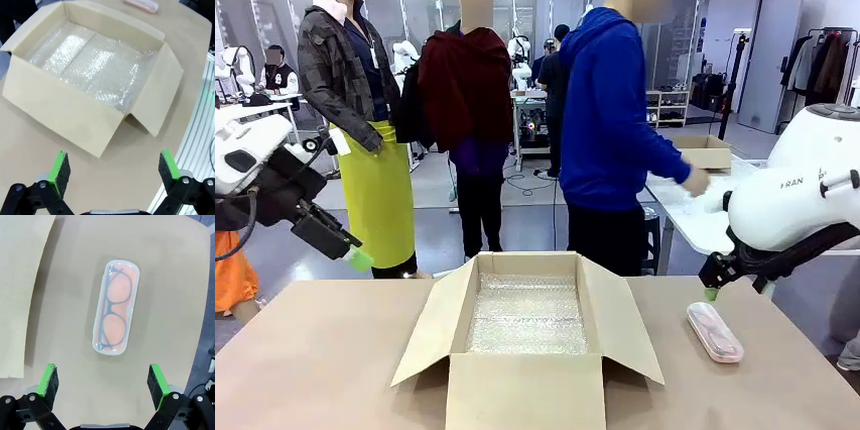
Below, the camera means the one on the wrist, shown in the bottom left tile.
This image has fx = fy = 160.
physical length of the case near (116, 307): 178 millimeters
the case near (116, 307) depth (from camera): 290 millimeters
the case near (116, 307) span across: 65 millimeters
